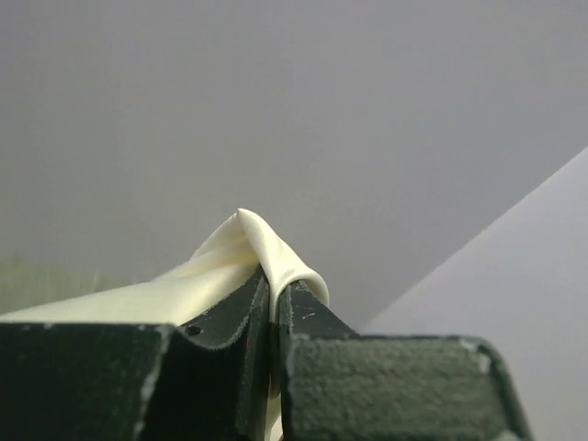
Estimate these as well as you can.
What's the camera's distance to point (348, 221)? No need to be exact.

Maybe 80 cm.

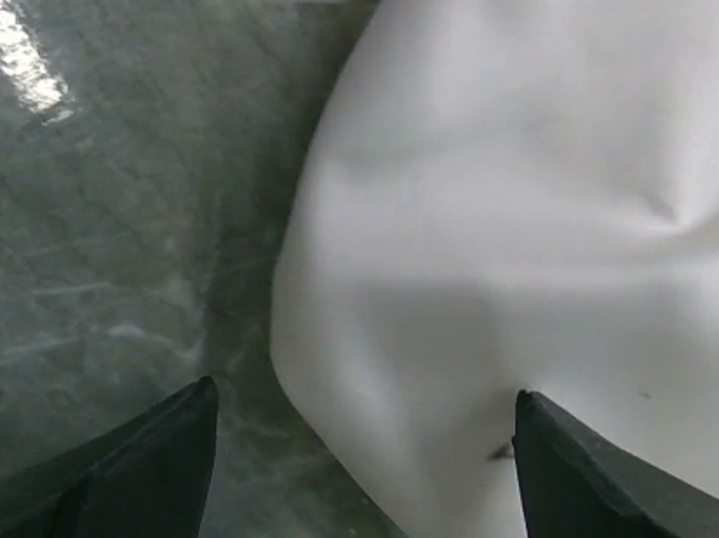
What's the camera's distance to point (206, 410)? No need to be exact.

Maybe 14 cm.

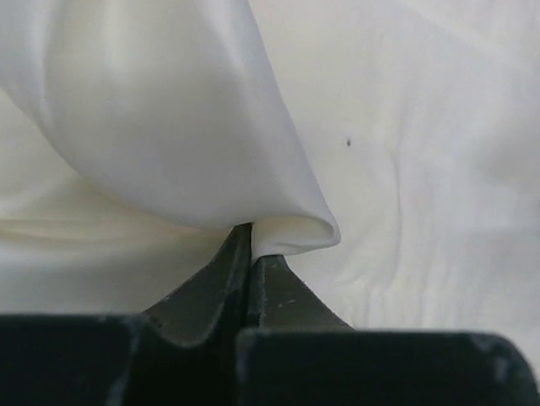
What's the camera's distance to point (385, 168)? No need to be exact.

Maybe 21 cm.

